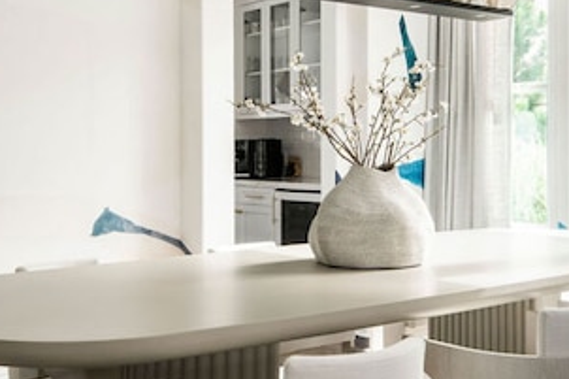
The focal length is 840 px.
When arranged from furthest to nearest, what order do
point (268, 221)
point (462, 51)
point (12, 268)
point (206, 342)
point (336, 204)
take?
point (268, 221), point (462, 51), point (12, 268), point (336, 204), point (206, 342)

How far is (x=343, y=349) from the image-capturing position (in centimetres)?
285

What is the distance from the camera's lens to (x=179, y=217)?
4.27m

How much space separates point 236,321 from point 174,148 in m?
2.69

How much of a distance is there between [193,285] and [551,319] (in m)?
0.84

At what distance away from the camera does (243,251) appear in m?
2.78

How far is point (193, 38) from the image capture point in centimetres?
418

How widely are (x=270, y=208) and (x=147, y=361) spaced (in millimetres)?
4397

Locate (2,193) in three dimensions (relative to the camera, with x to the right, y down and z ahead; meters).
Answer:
(-1.25, 0.02, 3.70)

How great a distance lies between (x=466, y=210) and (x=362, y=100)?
0.88 metres

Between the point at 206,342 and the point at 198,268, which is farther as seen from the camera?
the point at 198,268

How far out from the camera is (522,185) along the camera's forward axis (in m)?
4.83

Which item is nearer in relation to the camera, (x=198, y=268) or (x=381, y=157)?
(x=198, y=268)

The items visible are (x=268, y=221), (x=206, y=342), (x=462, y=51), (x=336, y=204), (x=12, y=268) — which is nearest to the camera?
(x=206, y=342)

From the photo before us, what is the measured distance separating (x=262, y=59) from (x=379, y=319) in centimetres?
439

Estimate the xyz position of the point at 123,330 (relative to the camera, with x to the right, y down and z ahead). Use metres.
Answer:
(-0.30, 0.26, 1.54)

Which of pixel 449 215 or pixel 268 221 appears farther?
pixel 268 221

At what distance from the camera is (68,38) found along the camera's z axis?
3.87 meters

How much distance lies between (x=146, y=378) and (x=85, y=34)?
7.47 feet

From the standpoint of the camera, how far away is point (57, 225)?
3863mm

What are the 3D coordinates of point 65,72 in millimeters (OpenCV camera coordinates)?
(-1017, -542, 3857)

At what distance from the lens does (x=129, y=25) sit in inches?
160

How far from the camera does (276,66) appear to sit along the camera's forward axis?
5.87 m
